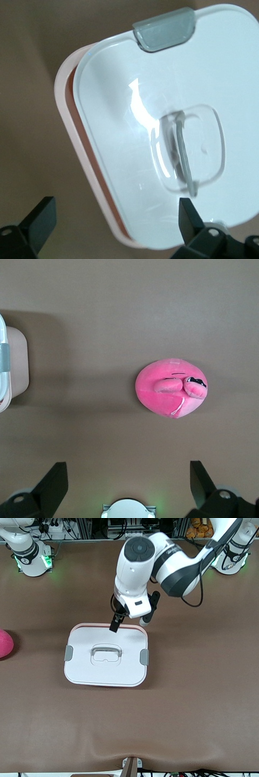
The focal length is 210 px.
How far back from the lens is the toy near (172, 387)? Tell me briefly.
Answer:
431 mm or so.
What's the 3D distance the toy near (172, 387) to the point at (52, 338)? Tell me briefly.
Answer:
393 mm
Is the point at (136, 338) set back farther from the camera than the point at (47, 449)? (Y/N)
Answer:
N
